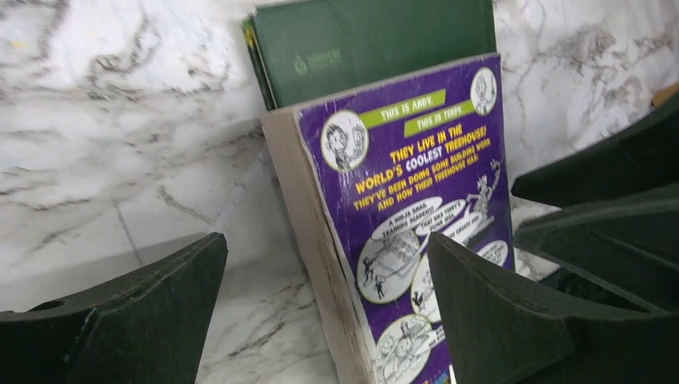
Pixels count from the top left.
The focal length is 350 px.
Please determine whether the spot at column 239, row 300 is closer to the camera than the spot at column 354, row 135. Answer yes or no.
no

Please determine whether the spot at column 540, row 233 is closer to the camera than the spot at column 323, row 50. Answer yes or no.
no

Please determine whether the spot at column 458, row 307 is closer to the camera than the spot at column 257, row 153. Answer yes or no.
yes

